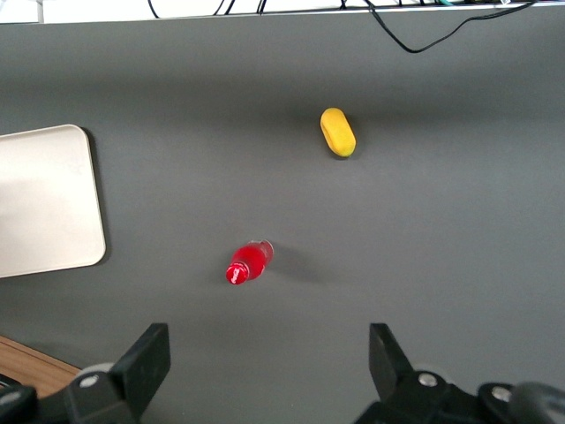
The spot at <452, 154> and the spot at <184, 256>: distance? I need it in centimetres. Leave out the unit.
51.9
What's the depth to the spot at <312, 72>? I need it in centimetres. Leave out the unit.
63.0
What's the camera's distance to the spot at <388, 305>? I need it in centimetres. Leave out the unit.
63.5
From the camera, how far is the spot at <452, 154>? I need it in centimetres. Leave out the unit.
61.4
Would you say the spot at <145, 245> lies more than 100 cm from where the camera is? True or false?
false
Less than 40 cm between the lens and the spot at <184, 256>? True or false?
false
